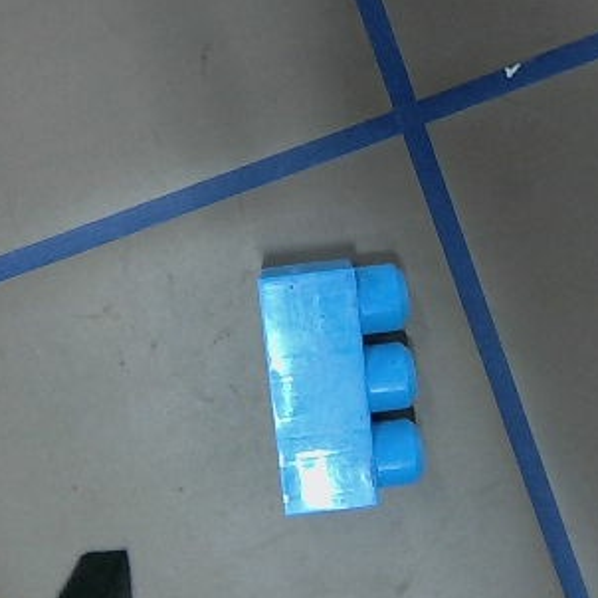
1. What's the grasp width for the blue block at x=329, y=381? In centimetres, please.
For the blue block at x=329, y=381, the width is 5.7 cm.
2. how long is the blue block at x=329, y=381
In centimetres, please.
End to end, the blue block at x=329, y=381 spans about 9.7 cm.
